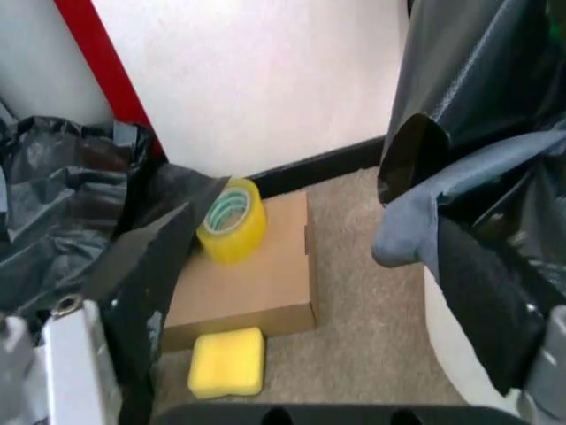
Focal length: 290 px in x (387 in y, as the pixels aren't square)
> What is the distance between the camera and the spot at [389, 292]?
From the viewpoint of this photo, the spot at [389, 292] is 44.1 centimeters away.
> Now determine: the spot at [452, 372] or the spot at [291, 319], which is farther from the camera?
Between the spot at [452, 372] and the spot at [291, 319], the more distant from the lens is the spot at [291, 319].
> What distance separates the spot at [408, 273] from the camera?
The spot at [408, 273] lies at roughly 44.7 centimeters from the camera.
